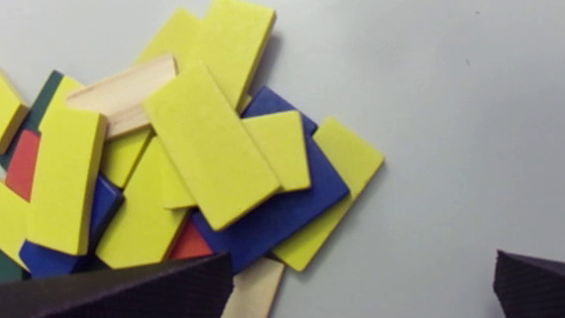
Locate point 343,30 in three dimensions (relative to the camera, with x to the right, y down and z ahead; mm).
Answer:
(19, -42, 141)

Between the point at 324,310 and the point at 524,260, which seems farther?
the point at 324,310

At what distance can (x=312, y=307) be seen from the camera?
13.0 cm

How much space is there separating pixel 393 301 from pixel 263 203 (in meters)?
0.048

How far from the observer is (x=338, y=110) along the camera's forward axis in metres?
0.137

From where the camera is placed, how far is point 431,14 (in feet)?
0.451

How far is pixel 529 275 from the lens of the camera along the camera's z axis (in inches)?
3.40

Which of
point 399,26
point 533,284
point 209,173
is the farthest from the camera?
point 399,26

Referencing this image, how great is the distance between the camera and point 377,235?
13.0cm

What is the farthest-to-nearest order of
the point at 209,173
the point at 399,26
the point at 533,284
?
the point at 399,26 > the point at 209,173 > the point at 533,284

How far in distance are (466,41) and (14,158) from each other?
0.527ft

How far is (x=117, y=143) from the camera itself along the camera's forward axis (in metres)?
0.133

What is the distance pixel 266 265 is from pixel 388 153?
0.162 ft

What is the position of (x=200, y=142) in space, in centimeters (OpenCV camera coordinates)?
(-2.2, -0.4, 11.9)

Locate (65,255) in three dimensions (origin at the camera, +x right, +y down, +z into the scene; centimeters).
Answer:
(-6.7, 2.9, 12.5)

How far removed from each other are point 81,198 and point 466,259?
11.5 centimetres

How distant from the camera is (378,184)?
0.132 metres

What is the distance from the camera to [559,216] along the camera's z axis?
12.2 centimetres

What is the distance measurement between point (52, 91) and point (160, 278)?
10.2 centimetres

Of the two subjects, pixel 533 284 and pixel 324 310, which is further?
pixel 324 310

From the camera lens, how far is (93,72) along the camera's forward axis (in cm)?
15.2

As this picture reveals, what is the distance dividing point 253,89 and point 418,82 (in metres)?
0.052
